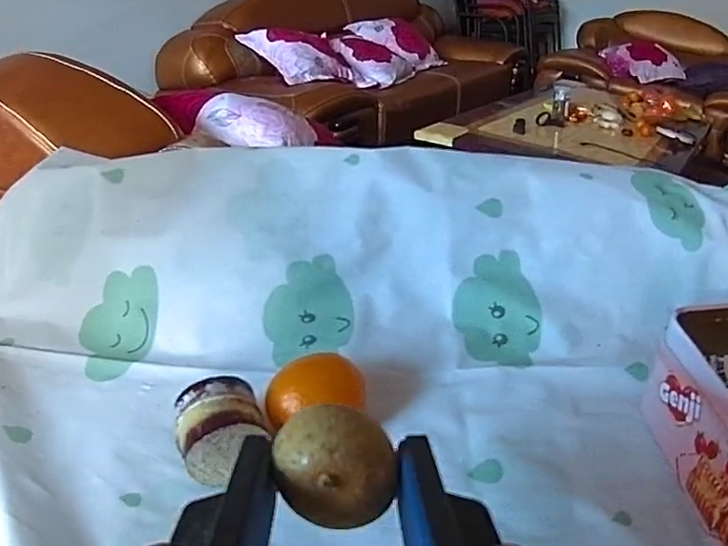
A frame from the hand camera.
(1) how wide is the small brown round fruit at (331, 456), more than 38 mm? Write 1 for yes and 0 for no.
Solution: 0
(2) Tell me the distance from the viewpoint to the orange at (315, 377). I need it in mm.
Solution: about 211 mm
